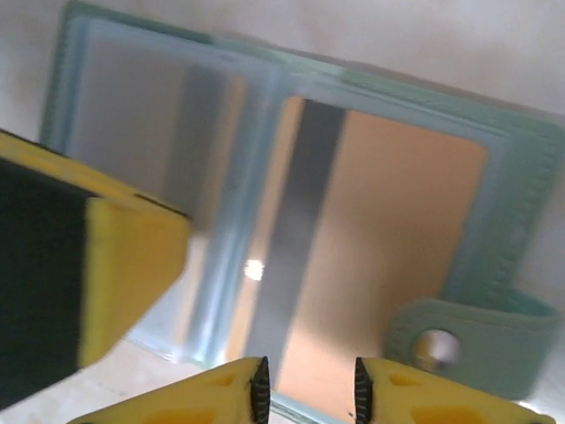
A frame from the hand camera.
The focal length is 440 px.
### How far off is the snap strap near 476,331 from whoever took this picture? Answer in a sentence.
From the lens, the snap strap near 476,331 is about 10.8 cm away.

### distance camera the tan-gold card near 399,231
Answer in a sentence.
The range from the camera to the tan-gold card near 399,231 is 11.7 cm.

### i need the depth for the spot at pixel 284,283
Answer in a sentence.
From where the picture was taken, the spot at pixel 284,283 is about 13.1 cm away.

